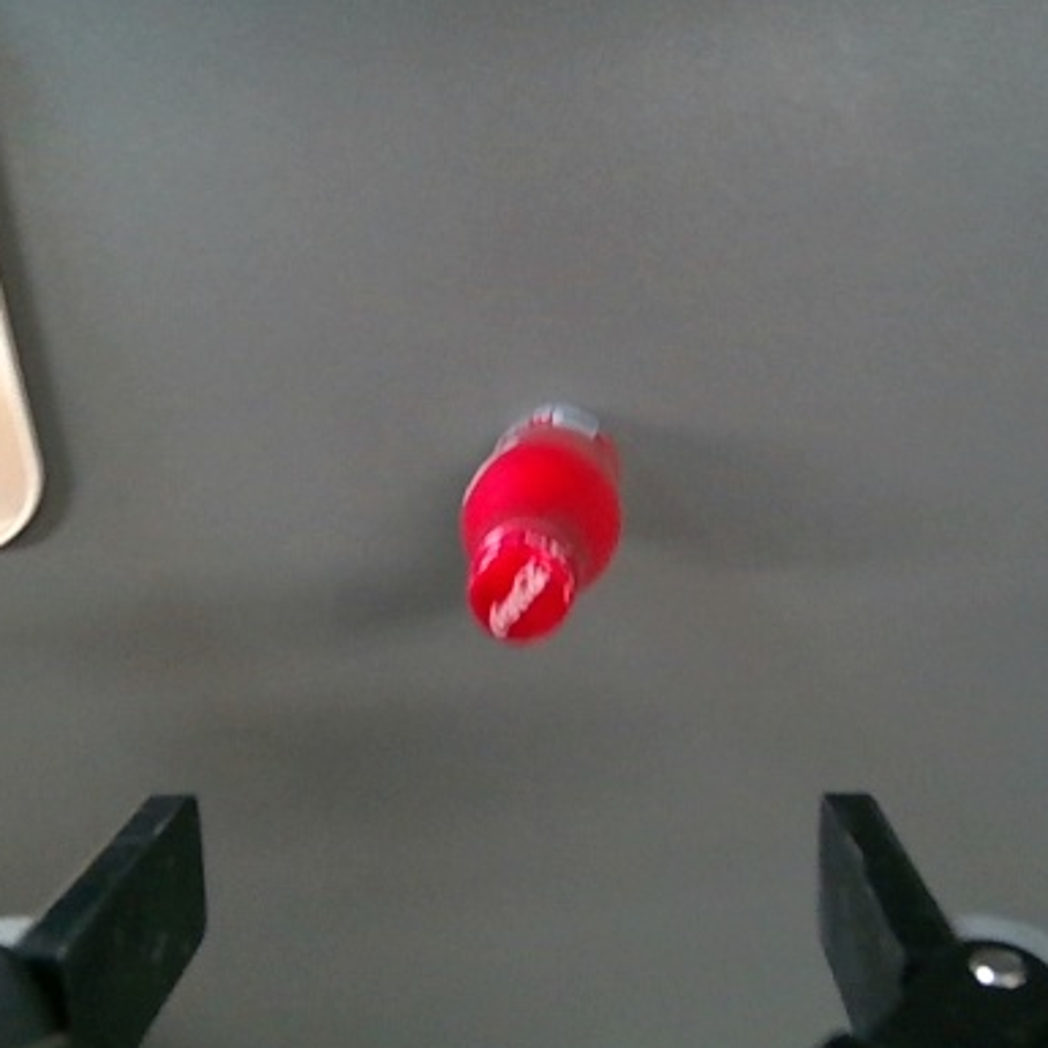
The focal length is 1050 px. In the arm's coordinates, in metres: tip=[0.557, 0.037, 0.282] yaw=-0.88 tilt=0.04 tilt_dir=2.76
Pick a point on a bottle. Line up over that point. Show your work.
Bottle: at (543, 513)
Spot straight below the gripper: (542, 601)
Error right in the image ≈ 0.000 m
Error up in the image ≈ 0.017 m
Image right, in the arm's axes = (cos(yaw), sin(yaw)) = (cos(-0.88), sin(-0.88)) = (0.637, -0.771)
Image up, in the arm's axes = (-sin(yaw), cos(yaw)) = (0.771, 0.637)
Move = error right * image right + error up * image up = 0.000 * (0.637, -0.771) + 0.017 * (0.771, 0.637) = (0.013, 0.011) m
Goal = tip + move = (0.557, 0.037) + (0.013, 0.011) = (0.570, 0.048) m
Distance to move = sqrt(0.013^2 + 0.011^2) = 0.017 m
Lined up before moving (within 0.02 m)? 0.017 < 0.02, so yes
